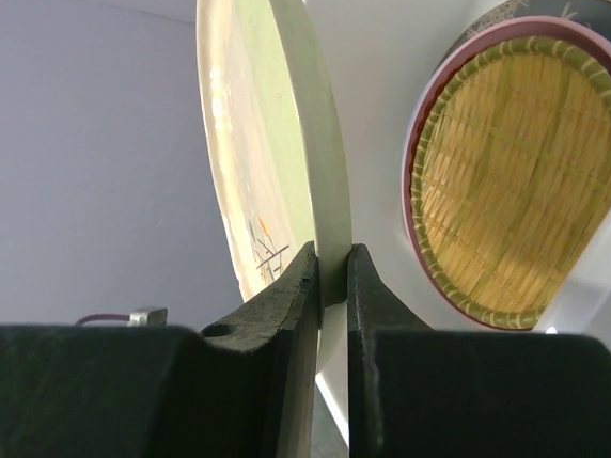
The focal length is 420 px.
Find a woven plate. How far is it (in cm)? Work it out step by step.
Position in the image: (526, 154)
Edge pixels: (435, 286), (584, 53)
Size in the image = √((584 − 435)² + (286 − 53)²) = 277 px
Physical size ≈ 18.1 cm
Distance = focal length × physical size ÷ size in the image = 420 × 18.1 ÷ 277 = 27.4 cm
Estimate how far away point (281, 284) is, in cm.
10.2
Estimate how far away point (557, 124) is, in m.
0.24
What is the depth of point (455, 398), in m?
0.03
